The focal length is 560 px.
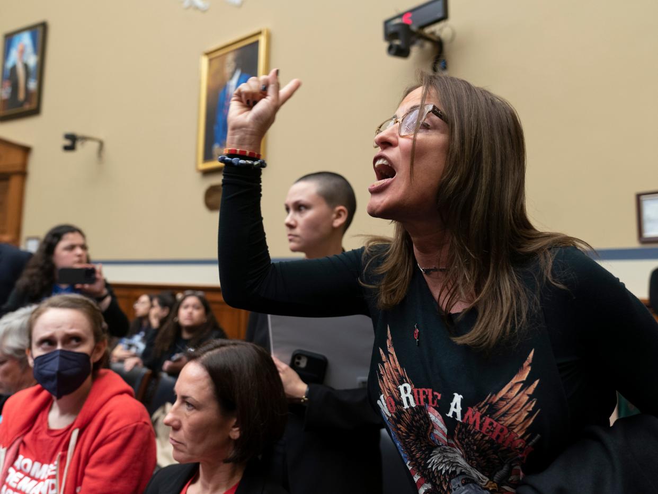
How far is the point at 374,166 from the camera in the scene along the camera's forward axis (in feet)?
3.71

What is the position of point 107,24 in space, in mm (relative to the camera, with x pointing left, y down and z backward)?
(3204, -3211, -8094)

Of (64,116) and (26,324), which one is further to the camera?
(64,116)

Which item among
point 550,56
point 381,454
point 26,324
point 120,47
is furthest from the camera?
point 120,47

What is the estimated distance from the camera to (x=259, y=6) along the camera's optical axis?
21.1 ft

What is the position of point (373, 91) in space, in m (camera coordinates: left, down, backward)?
(-0.43, -1.50, -5.40)

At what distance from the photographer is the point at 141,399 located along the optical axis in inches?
113

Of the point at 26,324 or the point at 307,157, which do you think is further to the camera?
the point at 307,157

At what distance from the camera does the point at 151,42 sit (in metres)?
7.55

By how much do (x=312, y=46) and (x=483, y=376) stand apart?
5.56 metres

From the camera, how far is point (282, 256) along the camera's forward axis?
19.2 feet

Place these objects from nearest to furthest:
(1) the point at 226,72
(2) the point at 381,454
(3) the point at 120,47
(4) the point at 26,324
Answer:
(2) the point at 381,454
(4) the point at 26,324
(1) the point at 226,72
(3) the point at 120,47

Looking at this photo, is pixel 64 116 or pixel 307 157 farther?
pixel 64 116

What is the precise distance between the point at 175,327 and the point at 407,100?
13.3ft

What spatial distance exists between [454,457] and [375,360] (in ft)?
0.78

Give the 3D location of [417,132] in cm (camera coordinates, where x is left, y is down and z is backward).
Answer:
(-16, -21, -103)

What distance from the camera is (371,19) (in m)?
5.44

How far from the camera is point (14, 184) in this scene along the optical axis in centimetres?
884

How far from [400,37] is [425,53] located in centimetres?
39

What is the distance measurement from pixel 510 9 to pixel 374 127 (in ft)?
4.96

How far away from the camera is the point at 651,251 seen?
3.69m

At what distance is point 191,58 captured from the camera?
7070 mm

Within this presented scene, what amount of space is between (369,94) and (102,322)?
400cm
